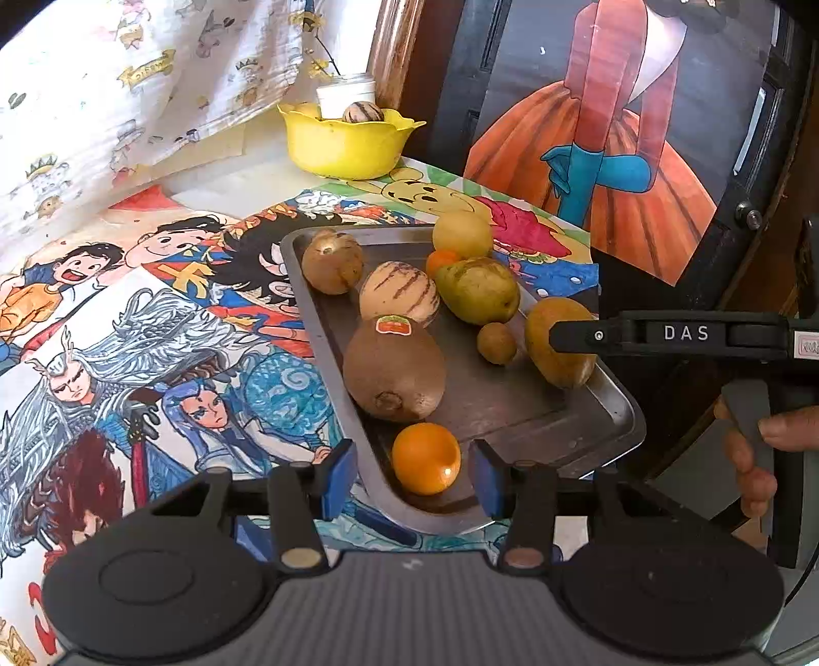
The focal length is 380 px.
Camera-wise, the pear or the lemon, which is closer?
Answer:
The pear
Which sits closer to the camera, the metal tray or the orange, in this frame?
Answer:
The orange
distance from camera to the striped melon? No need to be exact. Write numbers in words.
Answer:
Nine inches
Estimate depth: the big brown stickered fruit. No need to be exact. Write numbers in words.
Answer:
Seven inches
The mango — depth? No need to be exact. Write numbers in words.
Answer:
Nine inches
